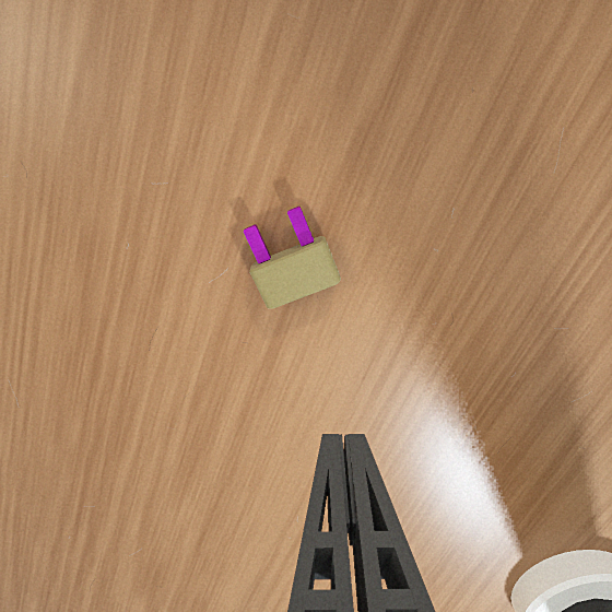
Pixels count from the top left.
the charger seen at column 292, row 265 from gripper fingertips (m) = 0.094
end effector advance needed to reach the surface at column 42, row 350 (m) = 0.091
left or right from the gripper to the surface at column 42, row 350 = left
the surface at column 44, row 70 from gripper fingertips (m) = 0.188
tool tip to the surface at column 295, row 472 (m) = 0.154
